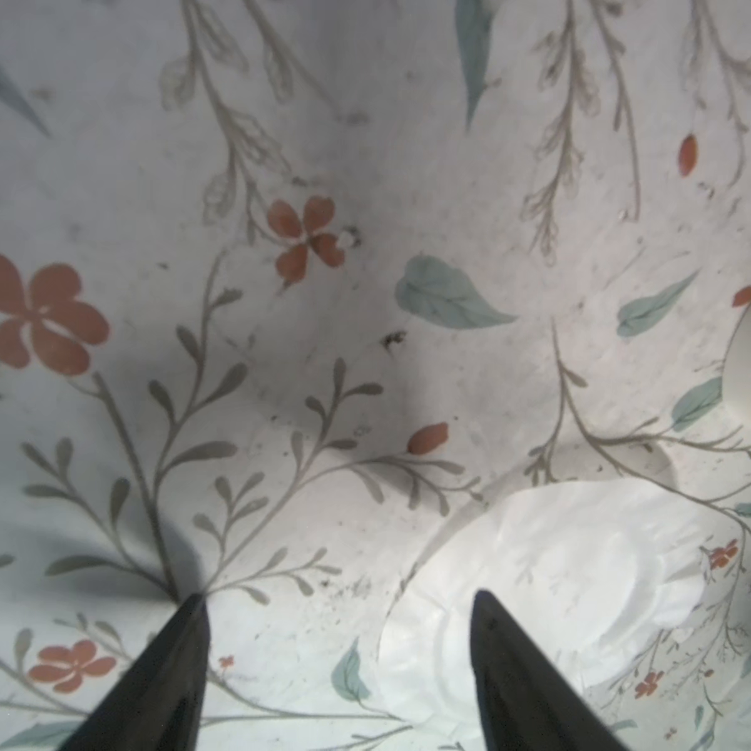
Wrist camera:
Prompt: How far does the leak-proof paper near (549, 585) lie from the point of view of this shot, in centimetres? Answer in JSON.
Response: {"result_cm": 14.3}

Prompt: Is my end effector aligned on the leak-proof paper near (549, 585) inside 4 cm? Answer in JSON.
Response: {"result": false}

